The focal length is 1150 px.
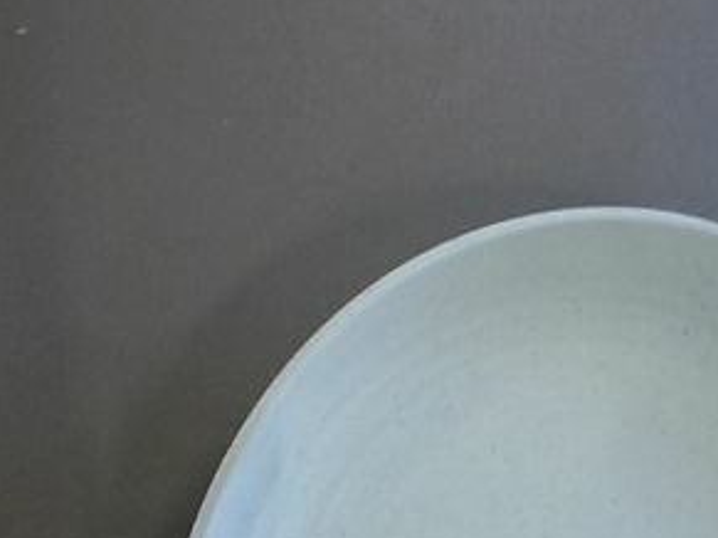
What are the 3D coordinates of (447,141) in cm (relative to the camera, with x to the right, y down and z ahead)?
(2.2, -3.1, 28.0)

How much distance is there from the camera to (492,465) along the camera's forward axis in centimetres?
26.1

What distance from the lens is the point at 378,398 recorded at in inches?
9.89

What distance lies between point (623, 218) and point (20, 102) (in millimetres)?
136

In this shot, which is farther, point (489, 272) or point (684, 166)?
point (684, 166)

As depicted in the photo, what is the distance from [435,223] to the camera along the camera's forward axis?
0.275 metres

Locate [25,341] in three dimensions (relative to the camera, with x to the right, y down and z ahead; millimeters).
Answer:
(-71, 16, 249)

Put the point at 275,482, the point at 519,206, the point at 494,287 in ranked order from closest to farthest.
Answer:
the point at 275,482 → the point at 494,287 → the point at 519,206

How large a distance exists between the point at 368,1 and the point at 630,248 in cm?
8.8

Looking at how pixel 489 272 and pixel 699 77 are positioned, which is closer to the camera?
pixel 489 272

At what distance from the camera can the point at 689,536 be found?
0.268m

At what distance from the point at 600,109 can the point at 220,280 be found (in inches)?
4.22

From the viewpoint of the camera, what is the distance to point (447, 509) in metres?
0.256

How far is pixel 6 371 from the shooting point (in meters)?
0.246

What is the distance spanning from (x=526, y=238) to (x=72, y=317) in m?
0.100

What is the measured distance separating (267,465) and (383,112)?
9.3 centimetres

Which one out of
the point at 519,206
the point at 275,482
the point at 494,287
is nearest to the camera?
the point at 275,482

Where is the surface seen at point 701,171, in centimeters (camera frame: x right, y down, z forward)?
(8.9, -2.5, 29.5)

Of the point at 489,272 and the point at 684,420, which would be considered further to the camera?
the point at 684,420

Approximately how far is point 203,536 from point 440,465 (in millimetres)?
63

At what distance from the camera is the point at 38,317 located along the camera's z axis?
0.250 meters

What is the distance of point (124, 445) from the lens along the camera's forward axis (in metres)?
0.248

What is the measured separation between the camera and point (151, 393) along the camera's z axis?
0.252 m
